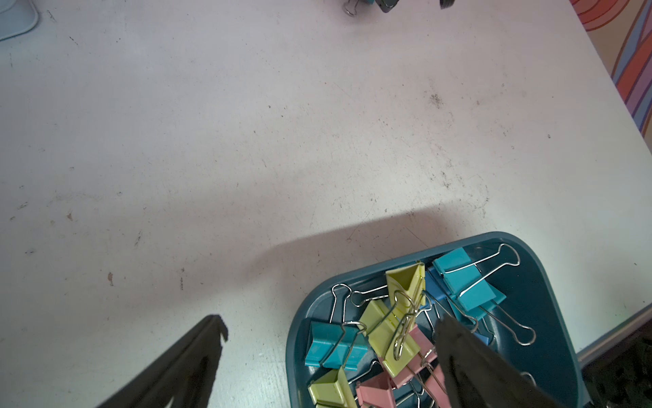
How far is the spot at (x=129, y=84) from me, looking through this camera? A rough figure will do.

Roughly 23 centimeters.

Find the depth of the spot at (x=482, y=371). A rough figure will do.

Roughly 7 centimeters.

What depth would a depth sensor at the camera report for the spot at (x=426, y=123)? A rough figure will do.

Roughly 30 centimeters.

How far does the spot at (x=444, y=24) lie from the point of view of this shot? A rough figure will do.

Roughly 35 centimeters.

